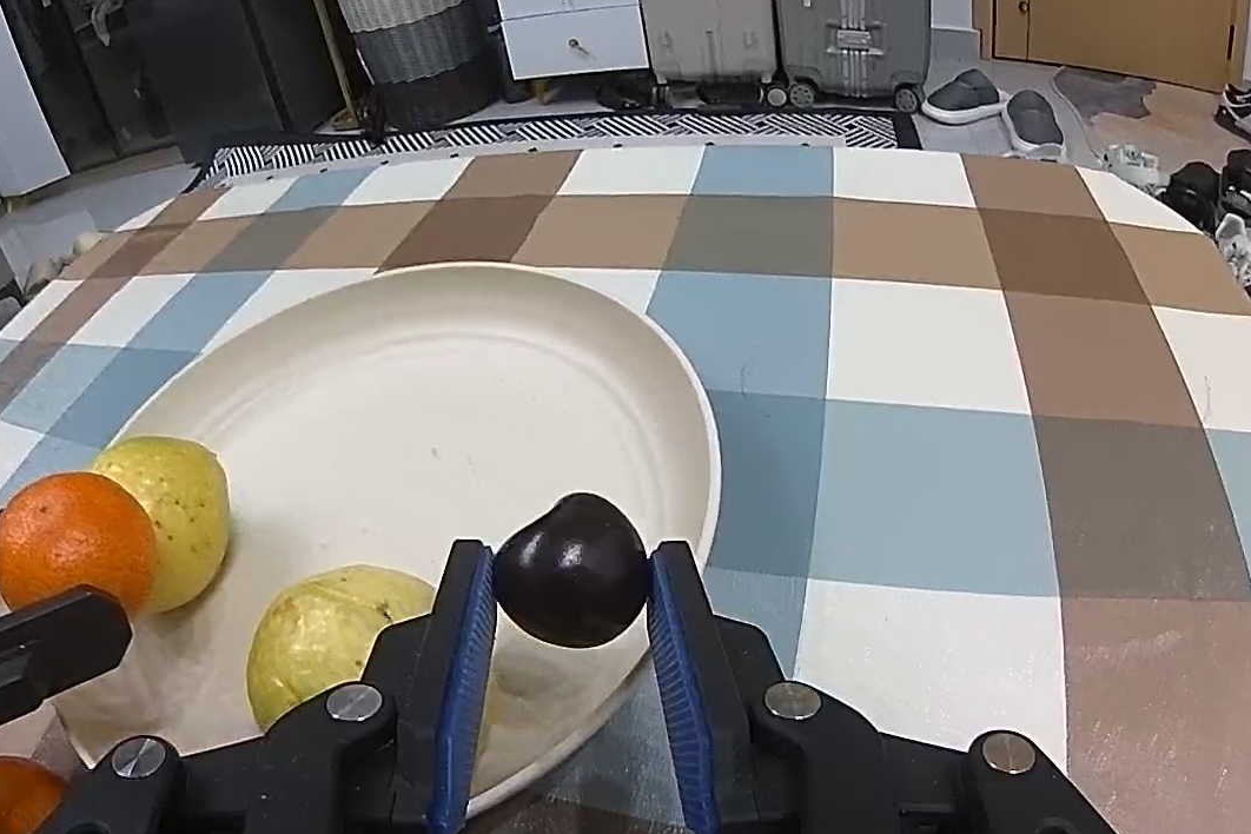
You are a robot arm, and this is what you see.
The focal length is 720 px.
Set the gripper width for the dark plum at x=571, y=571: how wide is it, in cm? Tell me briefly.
To fit around the dark plum at x=571, y=571, the fingers should spread 2.6cm.
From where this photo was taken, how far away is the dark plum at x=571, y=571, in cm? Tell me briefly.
The dark plum at x=571, y=571 sits 11.4cm from the camera.
